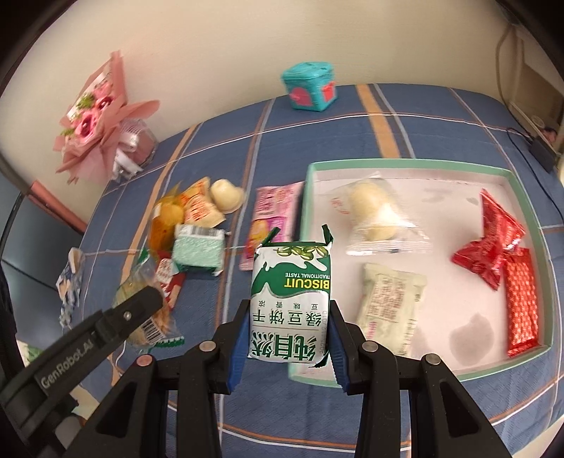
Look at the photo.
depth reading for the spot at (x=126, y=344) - 25 cm.
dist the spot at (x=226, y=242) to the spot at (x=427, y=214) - 25 cm.
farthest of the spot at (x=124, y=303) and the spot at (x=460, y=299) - The spot at (x=460, y=299).
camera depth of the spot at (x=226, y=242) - 27 cm.
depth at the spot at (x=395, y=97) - 31 cm.
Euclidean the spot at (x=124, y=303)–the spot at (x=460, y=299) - 27 cm.
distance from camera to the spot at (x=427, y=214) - 20 cm.
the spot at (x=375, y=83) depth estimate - 35 cm.
